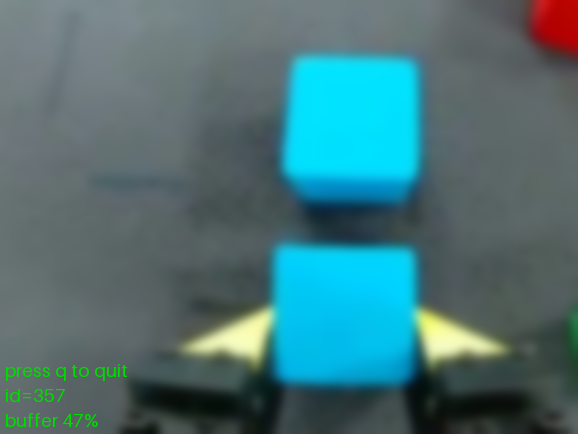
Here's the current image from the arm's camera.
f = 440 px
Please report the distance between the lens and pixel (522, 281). 112 millimeters
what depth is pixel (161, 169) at 136 millimeters
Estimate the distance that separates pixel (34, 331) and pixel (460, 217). 148 millimeters
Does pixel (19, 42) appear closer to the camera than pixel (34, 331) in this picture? no
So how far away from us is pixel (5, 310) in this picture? 138 millimeters
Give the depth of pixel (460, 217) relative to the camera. 118 millimeters
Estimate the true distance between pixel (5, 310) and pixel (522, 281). 176 millimeters
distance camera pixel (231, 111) 135 millimeters
